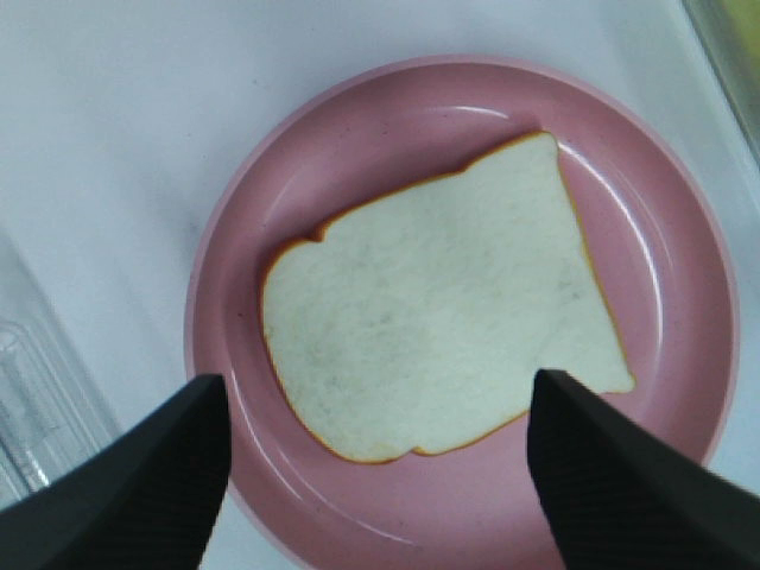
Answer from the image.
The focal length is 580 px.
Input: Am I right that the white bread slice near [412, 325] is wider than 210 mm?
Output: No.
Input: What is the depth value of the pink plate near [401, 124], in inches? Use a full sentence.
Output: From the lens, the pink plate near [401, 124] is about 9 in away.
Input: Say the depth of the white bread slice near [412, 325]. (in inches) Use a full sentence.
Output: The camera sees the white bread slice near [412, 325] at a depth of 9 in.
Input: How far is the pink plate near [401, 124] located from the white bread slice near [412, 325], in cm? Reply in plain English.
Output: Straight-line distance, the pink plate near [401, 124] to the white bread slice near [412, 325]: 8 cm.
